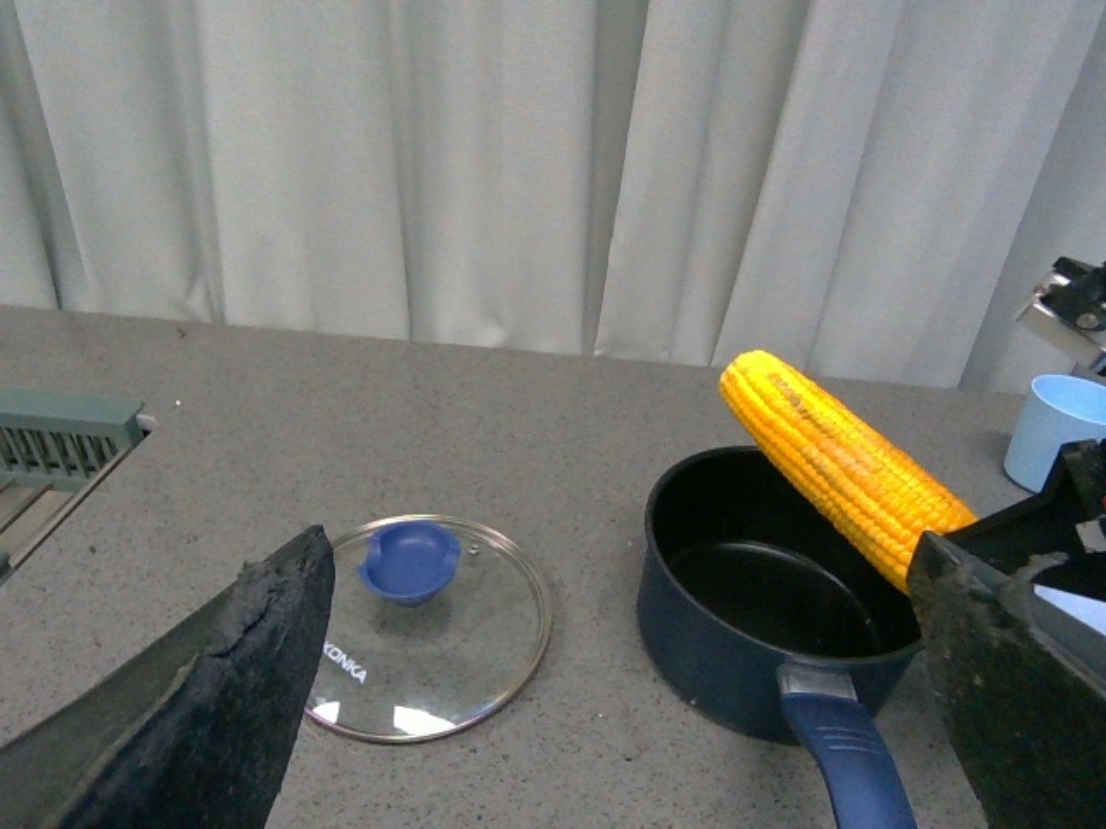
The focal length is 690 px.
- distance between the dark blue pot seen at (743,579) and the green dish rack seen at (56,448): 23 inches.
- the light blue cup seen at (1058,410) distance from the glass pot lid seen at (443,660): 20 inches.
